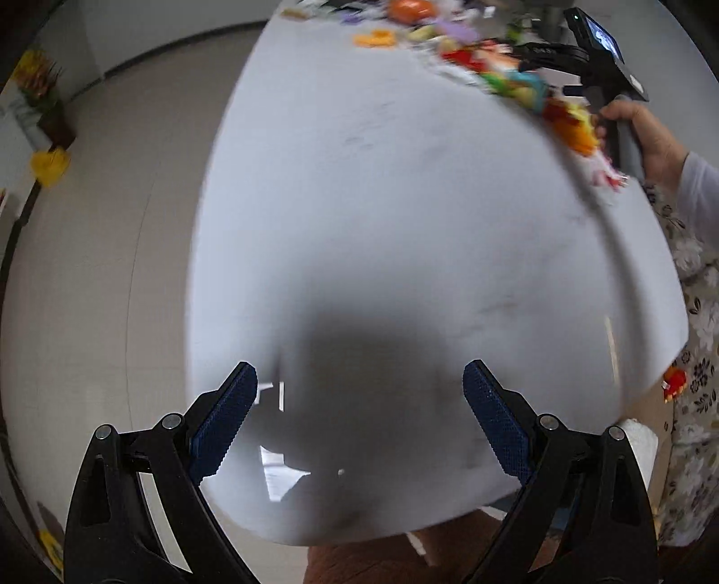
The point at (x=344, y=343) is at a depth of 15.8 centimeters.
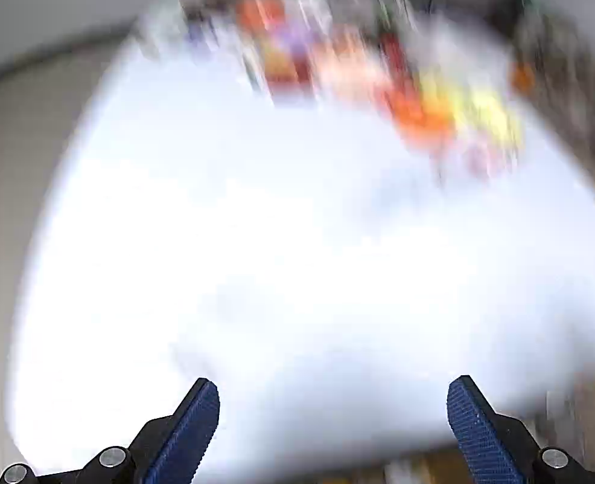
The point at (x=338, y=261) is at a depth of 34.4 centimeters.
